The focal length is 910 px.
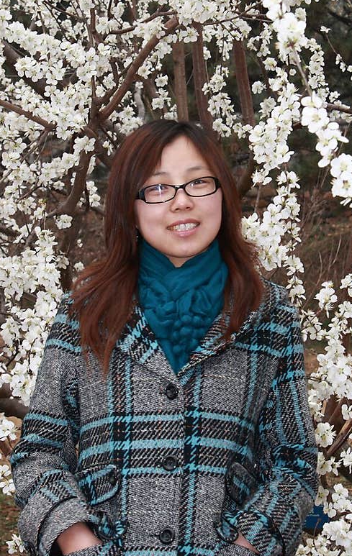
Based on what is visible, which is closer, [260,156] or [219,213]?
[219,213]

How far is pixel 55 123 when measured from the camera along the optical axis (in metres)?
3.31

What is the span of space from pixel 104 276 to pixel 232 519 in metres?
0.60

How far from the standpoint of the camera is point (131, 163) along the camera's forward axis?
2.05 meters

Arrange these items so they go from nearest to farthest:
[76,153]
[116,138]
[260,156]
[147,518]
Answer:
[147,518] → [260,156] → [76,153] → [116,138]

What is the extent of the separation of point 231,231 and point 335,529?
0.83m

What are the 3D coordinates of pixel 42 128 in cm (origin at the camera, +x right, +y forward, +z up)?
(-52, 356, 59)

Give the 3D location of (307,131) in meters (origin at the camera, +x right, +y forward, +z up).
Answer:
(1.21, 8.39, 1.35)

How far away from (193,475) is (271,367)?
0.30 meters

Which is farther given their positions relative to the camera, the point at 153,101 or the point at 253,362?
the point at 153,101

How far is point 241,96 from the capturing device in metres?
4.36

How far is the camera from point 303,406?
2.05m

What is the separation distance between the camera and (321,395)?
2.53m

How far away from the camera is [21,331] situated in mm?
3661

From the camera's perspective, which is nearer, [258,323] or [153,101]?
[258,323]

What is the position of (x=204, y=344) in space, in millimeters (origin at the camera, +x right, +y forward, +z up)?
(61, 1999, -144)

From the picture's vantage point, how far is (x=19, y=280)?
3370 mm

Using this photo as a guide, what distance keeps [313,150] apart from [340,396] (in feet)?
21.4

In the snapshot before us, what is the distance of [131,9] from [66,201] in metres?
1.16

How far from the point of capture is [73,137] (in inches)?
159

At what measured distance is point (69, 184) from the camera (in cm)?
434

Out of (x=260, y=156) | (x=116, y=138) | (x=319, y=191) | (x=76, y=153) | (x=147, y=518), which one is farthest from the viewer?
(x=319, y=191)

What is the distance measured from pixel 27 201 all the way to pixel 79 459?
1719 millimetres
